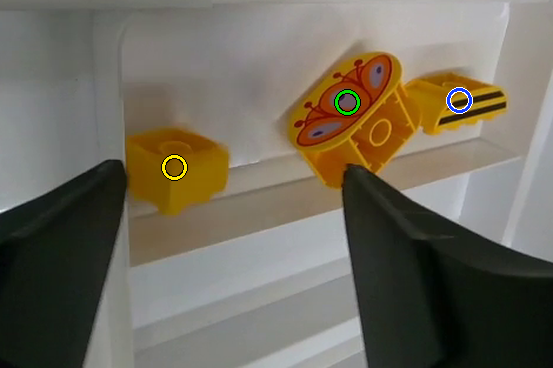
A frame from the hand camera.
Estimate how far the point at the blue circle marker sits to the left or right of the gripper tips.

4.7 inches right

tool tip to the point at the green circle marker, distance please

Roughly 3.3 inches

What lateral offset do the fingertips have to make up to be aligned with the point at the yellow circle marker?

0.8 inches left

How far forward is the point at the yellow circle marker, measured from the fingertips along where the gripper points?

Roughly 0.5 inches

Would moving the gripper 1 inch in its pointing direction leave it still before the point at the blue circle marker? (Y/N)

Y

